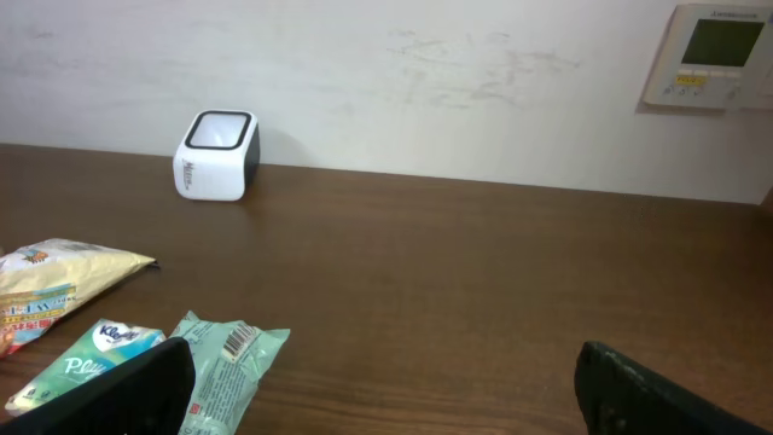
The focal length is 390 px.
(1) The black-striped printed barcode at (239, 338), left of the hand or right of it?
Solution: left
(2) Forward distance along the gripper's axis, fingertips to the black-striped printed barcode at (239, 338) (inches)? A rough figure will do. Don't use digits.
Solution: five inches
